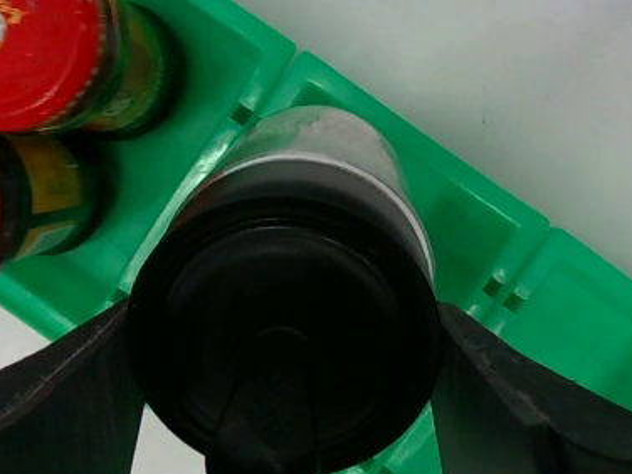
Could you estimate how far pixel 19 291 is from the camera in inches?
11.98

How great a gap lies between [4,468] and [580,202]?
1.018 feet

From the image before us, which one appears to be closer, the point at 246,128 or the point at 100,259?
the point at 246,128

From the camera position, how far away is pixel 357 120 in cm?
23.1

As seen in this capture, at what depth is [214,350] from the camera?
0.122 metres

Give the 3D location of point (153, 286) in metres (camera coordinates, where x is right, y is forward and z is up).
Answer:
(-0.030, 0.121, -0.009)

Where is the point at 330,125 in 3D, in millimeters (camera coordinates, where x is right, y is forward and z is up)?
(4, 191, 32)

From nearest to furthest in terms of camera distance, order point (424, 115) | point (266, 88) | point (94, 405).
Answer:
point (94, 405) → point (266, 88) → point (424, 115)

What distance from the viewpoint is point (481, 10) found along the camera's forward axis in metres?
0.324

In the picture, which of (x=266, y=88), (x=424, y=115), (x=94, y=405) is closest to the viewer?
(x=94, y=405)

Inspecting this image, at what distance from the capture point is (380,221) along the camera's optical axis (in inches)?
4.78

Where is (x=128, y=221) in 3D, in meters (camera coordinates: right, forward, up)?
(-0.096, 0.337, 0.008)

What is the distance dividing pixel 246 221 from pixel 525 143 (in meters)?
0.248

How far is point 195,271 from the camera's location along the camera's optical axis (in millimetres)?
118

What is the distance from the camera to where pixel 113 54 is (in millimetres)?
219

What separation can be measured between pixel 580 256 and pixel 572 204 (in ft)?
0.272

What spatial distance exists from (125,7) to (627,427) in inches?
8.75

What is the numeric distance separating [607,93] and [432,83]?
88 millimetres

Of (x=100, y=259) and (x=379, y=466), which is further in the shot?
(x=100, y=259)

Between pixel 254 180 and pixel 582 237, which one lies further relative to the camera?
pixel 582 237

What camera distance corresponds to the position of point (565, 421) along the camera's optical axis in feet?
0.261

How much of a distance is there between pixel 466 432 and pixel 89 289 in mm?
265

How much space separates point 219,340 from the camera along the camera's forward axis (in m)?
0.122
